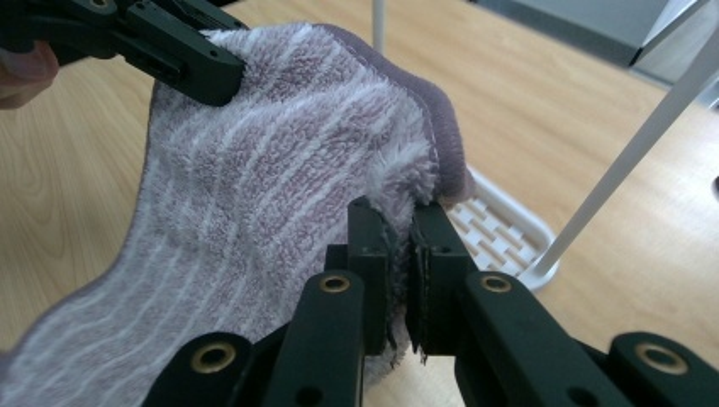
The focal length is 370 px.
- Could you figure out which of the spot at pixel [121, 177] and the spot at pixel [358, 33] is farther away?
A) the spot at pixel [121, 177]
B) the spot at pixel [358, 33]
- B)
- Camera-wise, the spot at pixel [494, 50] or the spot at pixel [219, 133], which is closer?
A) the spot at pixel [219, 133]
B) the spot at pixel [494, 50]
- A)
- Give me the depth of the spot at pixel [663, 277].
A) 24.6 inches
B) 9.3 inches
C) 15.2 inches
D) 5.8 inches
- B)
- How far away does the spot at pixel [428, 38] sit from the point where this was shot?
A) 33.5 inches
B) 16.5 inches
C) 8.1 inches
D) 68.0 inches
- B)
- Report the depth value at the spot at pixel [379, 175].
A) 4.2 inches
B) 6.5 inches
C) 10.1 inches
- A)
